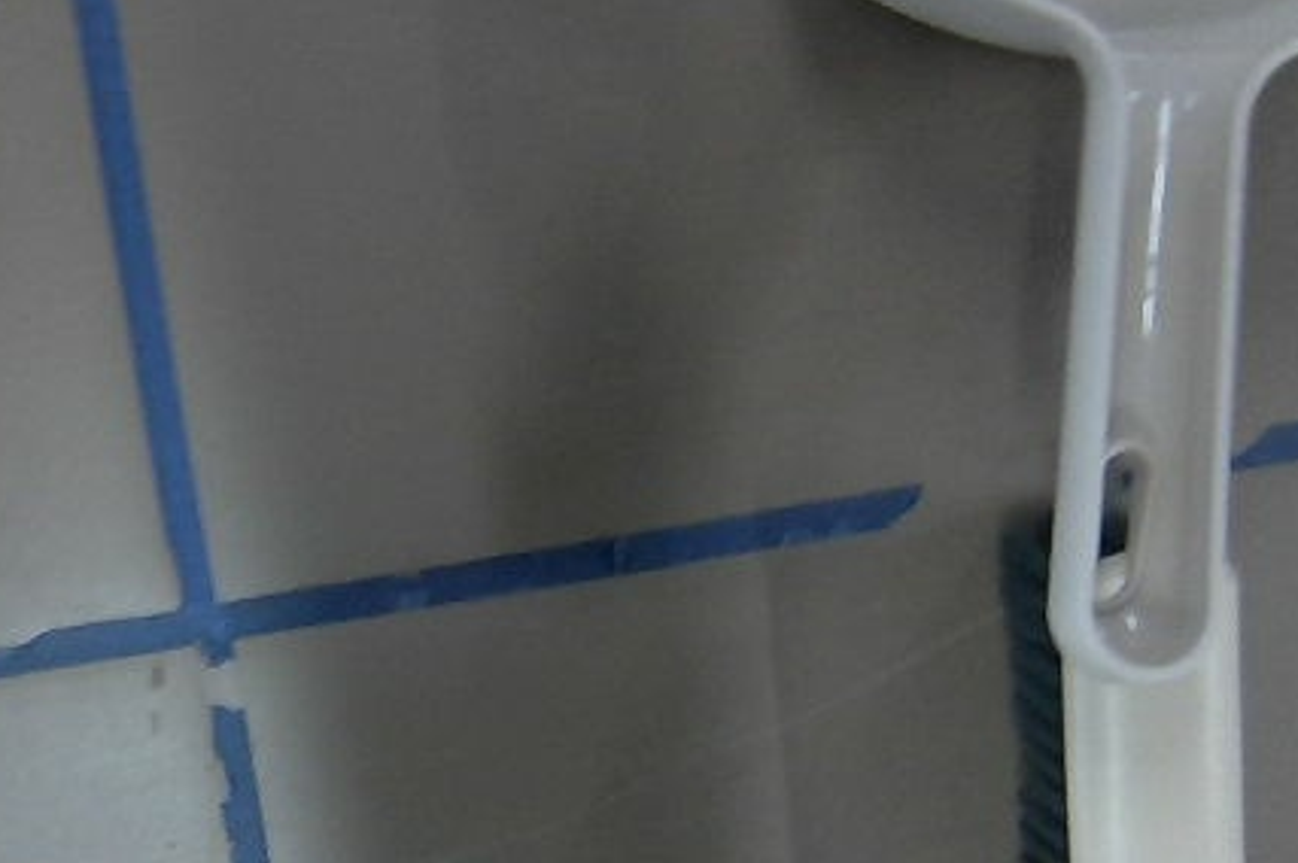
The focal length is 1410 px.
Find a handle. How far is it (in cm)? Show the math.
Pixel: (1150, 369)
Edge pixels: (1131, 680), (1172, 55)
Size in the image = sqrt((1172 - 1131)^2 + (680 - 55)^2) = 626 px
Real size: about 12.9 cm
Distance = focal length * real size / size in the image = 1410 * 12.9 / 626 = 29.1 cm
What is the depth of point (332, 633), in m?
0.36
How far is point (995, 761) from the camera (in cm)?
37.6
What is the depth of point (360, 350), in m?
0.35
